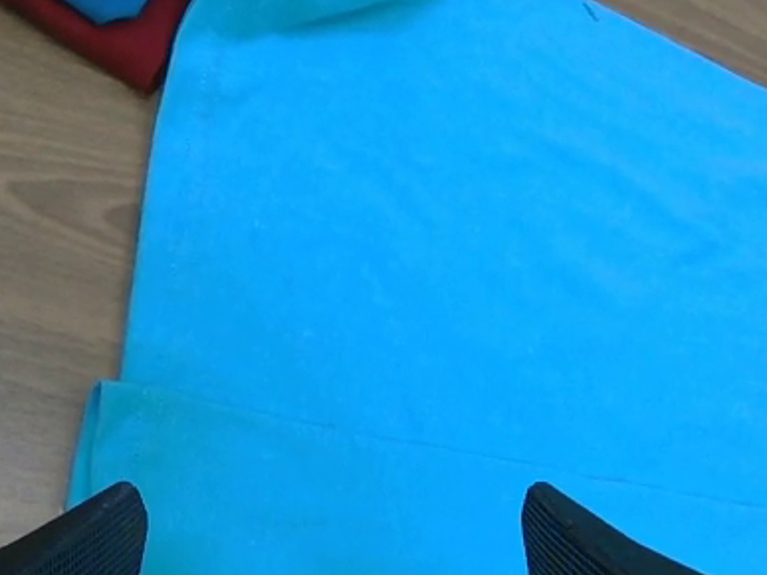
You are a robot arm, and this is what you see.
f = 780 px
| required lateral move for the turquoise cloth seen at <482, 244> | Right. |
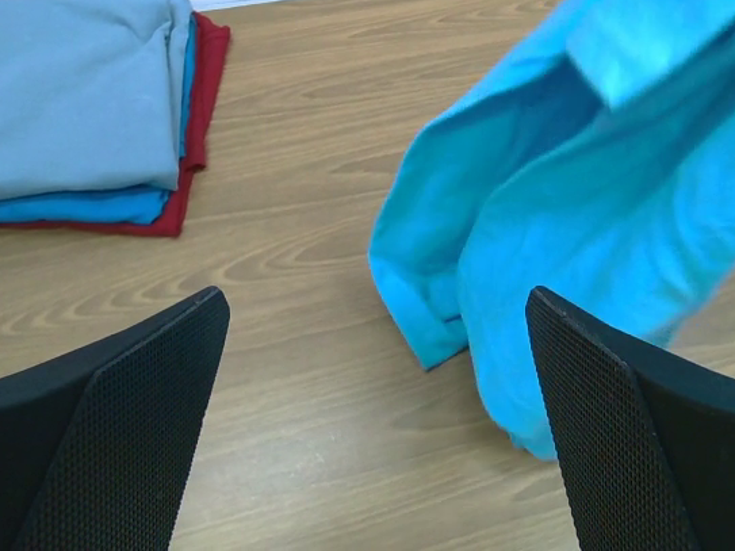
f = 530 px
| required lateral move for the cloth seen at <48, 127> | Left. |
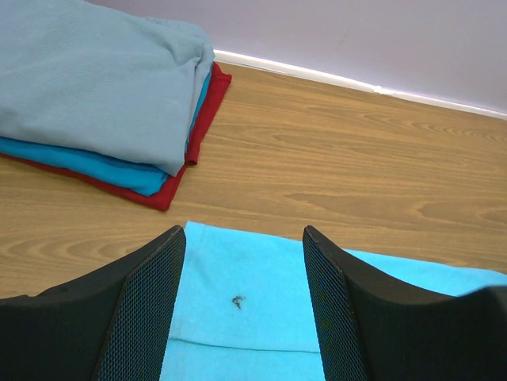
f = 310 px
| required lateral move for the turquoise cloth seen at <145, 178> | Left. |
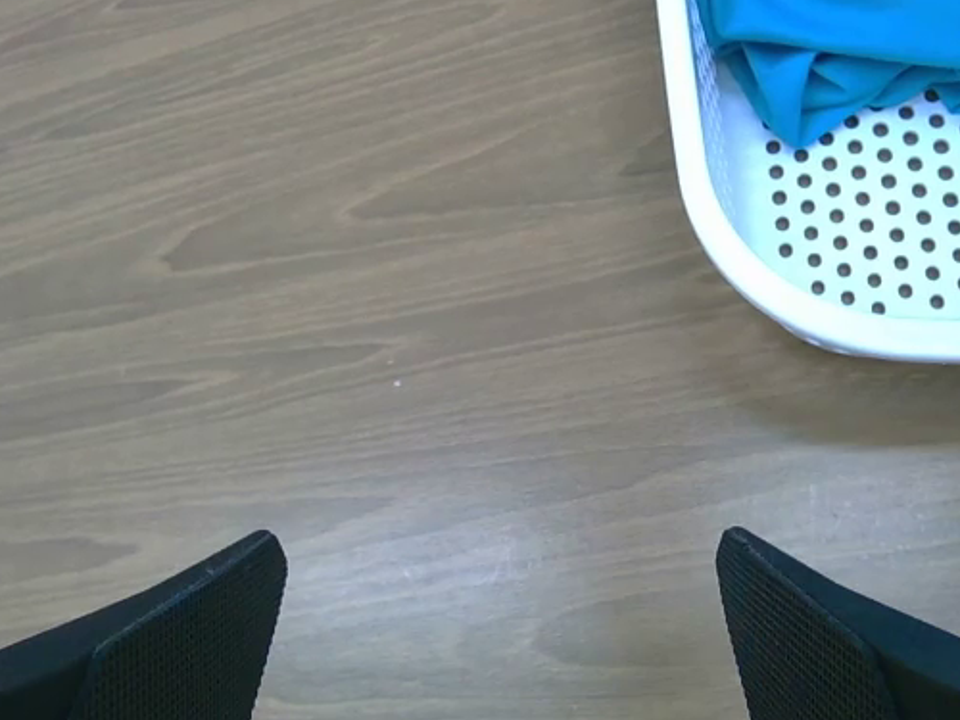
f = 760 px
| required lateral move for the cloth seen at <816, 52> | Right. |
